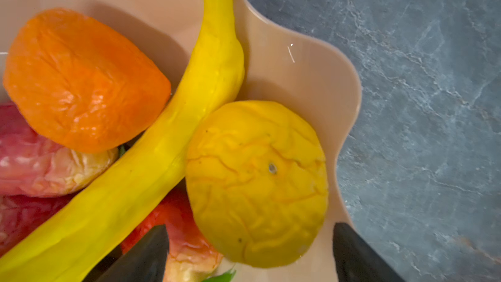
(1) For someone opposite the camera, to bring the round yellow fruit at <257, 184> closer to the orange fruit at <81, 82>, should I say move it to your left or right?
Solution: Right.
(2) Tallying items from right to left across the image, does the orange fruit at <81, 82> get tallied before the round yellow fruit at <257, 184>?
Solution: No.
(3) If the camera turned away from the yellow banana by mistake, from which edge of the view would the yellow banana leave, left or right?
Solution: Left.
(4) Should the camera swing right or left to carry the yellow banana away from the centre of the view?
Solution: Right.
